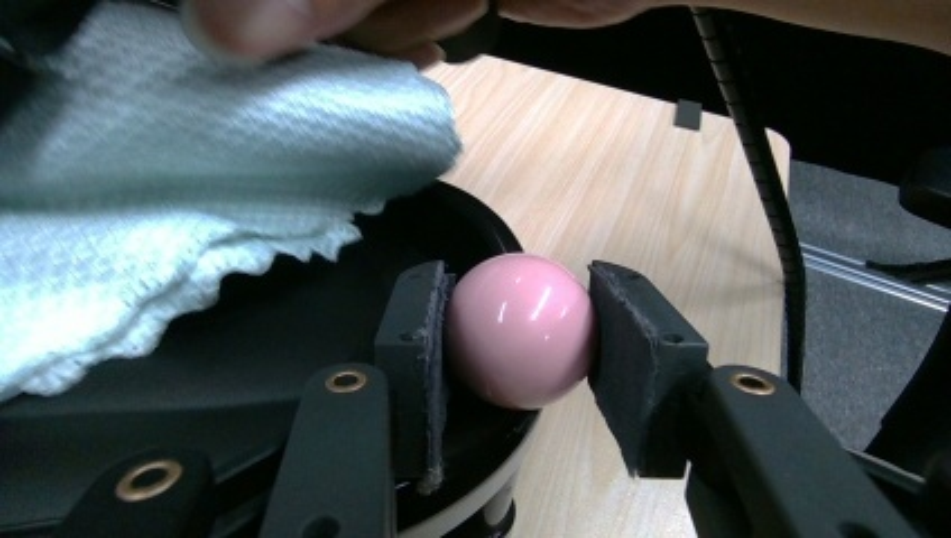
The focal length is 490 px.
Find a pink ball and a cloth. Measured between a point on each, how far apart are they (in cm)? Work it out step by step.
Pink ball: at (519, 317), depth: about 8.9 cm
Cloth: at (194, 164), depth: about 9.0 cm
Difference in the image plane: about 6.6 cm
Depth difference = 9.0 - 8.9 = 0.1 cm
Distance = sqrt(difference in the image plane^2 + depth difference^2) = sqrt(6.6^2 + 0.1^2) = 6.6 cm
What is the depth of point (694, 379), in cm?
7.2
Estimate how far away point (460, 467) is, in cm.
8.6
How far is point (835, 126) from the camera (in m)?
1.256
